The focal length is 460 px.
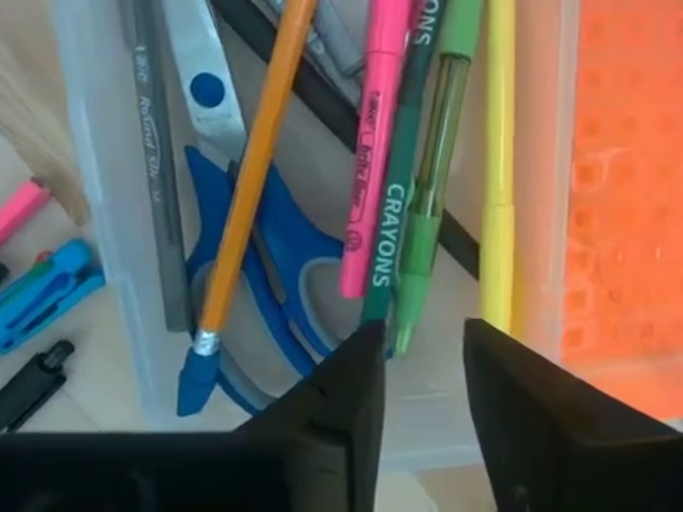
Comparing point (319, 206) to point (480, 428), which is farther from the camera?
point (319, 206)

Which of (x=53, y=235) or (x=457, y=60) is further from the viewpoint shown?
(x=53, y=235)

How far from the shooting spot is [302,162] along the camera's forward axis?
0.159m

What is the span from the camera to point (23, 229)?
0.163 metres

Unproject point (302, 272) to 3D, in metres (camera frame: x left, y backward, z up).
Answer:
(0.013, -0.158, -0.006)

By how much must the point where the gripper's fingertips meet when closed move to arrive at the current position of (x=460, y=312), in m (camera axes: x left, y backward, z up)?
(-0.026, -0.069, -0.003)

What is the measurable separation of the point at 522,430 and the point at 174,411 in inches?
5.87

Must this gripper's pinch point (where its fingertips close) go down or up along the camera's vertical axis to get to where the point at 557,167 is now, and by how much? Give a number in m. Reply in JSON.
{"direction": "up", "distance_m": 0.046}

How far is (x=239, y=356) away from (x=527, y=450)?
0.125m

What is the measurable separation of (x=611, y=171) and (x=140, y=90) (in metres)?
0.165

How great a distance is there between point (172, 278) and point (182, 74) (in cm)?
6.4

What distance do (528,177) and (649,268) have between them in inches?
3.29

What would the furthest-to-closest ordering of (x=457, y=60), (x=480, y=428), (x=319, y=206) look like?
(x=319, y=206) > (x=457, y=60) > (x=480, y=428)

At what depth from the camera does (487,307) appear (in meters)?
0.153

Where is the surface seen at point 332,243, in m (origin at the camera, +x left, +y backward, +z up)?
(0.003, -0.157, 0.004)

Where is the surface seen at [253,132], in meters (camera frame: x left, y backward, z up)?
(0.026, -0.140, 0.036)

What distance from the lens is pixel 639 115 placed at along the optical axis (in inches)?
6.49

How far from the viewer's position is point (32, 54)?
5.94 inches

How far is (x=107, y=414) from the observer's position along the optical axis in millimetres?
182

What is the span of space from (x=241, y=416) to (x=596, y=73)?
185mm

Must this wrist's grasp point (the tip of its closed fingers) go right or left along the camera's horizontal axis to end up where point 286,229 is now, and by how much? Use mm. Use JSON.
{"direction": "left", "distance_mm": 38}

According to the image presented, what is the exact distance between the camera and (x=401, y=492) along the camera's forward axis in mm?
201

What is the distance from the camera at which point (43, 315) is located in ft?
0.534

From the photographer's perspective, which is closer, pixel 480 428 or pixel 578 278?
pixel 480 428

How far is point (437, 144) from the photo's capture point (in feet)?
0.481

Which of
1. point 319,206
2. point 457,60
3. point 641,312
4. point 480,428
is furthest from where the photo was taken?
point 641,312

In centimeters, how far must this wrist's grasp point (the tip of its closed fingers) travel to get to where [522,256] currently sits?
6.0
